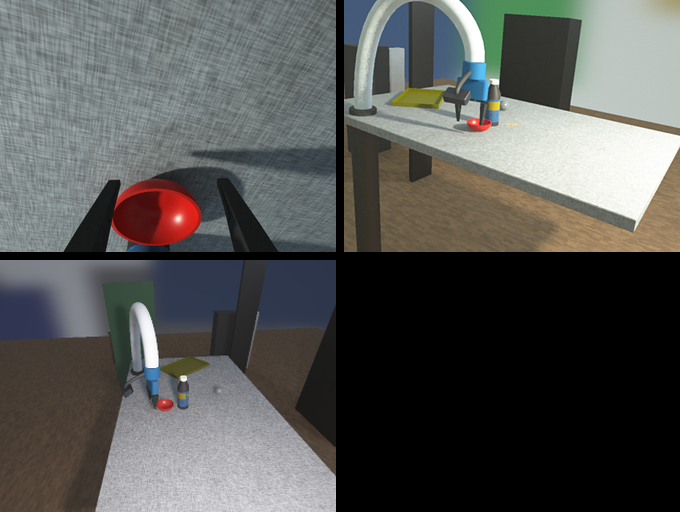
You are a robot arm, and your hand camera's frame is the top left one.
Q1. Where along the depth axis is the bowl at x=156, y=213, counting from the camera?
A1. 19.4 cm

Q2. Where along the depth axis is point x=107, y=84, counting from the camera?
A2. 13.0 cm

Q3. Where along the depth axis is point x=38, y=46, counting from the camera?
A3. 11.7 cm

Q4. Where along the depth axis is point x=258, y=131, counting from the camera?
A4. 15.3 cm

